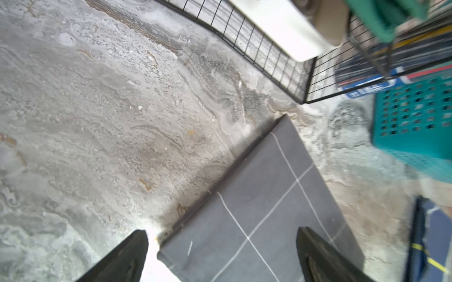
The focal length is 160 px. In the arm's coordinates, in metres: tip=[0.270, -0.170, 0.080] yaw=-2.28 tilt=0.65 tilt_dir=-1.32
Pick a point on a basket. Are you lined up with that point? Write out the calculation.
Basket: at (407, 114)
Where the gripper would land, going straight down: (195, 200)
Gap right in the picture ~ 0.313 m
Gap up in the picture ~ 0.097 m
Picture right, in the arm's axes = (cos(yaw), sin(yaw)) = (cos(-2.28), sin(-2.28)) = (-0.651, -0.759)
Picture up, in the arm's axes = (-sin(yaw), cos(yaw)) = (0.759, -0.651)
Move = gap right * picture right + gap up * picture up = 0.313 * (-0.651, -0.759) + 0.097 * (0.759, -0.651) = (-0.130, -0.301) m
Target = tip + move = (0.270, -0.170) + (-0.130, -0.301) = (0.140, -0.471) m
Length of the move = sqrt((-0.130)**2 + (-0.301)**2) = 0.328 m
Lined up (within 0.02 m)? 0.328 >= 0.02, so no
